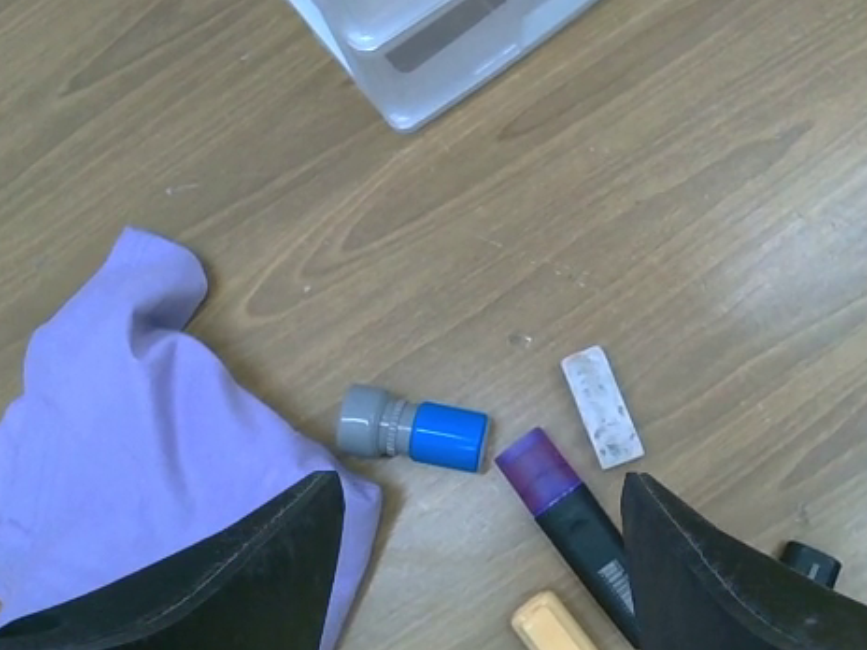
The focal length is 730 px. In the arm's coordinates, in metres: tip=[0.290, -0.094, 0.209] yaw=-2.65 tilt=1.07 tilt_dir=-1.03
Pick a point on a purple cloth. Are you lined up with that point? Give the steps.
Purple cloth: pixel (129, 452)
Where the gripper would land, going straight down: (534, 517)
Offset right in the image ≈ -0.174 m
Offset up in the image ≈ 0.029 m
Image right, in the arm's axes = (cos(yaw), sin(yaw)) = (cos(-2.65), sin(-2.65)) = (-0.882, -0.472)
Image up, in the arm's axes = (-sin(yaw), cos(yaw)) = (0.472, -0.882)
Move = offset right * image right + offset up * image up = -0.174 * (-0.882, -0.472) + 0.029 * (0.472, -0.882) = (0.167, 0.057) m
New position = tip + move = (0.290, -0.094) + (0.167, 0.057) = (0.457, -0.037) m
Length of the move = sqrt(0.167^2 + 0.057^2) = 0.176 m
Lined up (within 0.02 m)? 0.176 >= 0.02, so no
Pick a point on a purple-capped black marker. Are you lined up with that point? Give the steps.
Purple-capped black marker: pixel (537, 471)
Where the gripper would land, going straight down: (534, 517)
Offset right in the image ≈ 0.002 m
Offset up in the image ≈ 0.021 m
Image right, in the arm's axes = (cos(yaw), sin(yaw)) = (cos(-2.65), sin(-2.65)) = (-0.882, -0.472)
Image up, in the arm's axes = (-sin(yaw), cos(yaw)) = (0.472, -0.882)
Move = offset right * image right + offset up * image up = 0.002 * (-0.882, -0.472) + 0.021 * (0.472, -0.882) = (0.008, -0.019) m
New position = tip + move = (0.290, -0.094) + (0.008, -0.019) = (0.298, -0.113) m
Length of the move = sqrt(0.008^2 + (-0.019)^2) = 0.021 m
Lined up (within 0.02 m)? 0.021 >= 0.02, so no
